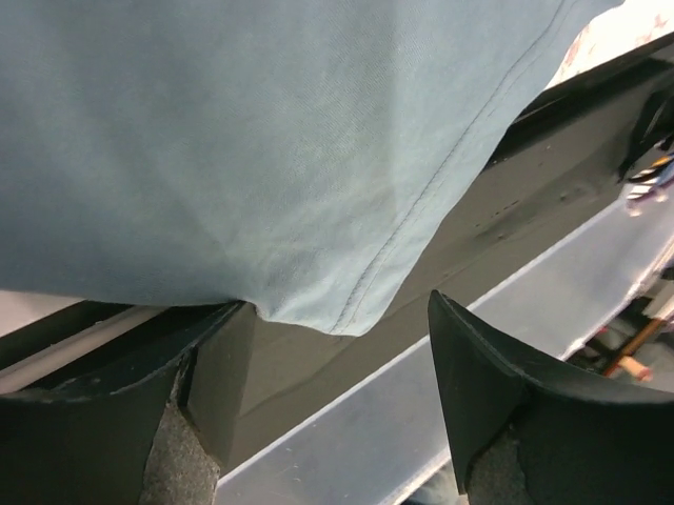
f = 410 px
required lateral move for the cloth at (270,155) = left
